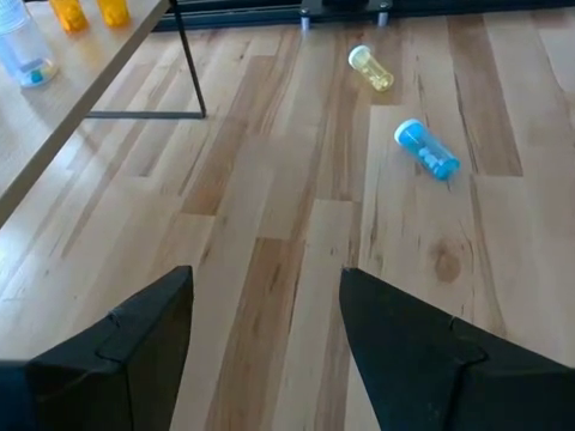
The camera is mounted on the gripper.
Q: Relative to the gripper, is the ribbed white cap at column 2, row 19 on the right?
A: No
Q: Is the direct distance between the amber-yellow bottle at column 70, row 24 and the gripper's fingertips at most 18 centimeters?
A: No
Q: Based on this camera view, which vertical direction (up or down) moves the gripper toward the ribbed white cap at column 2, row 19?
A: Up
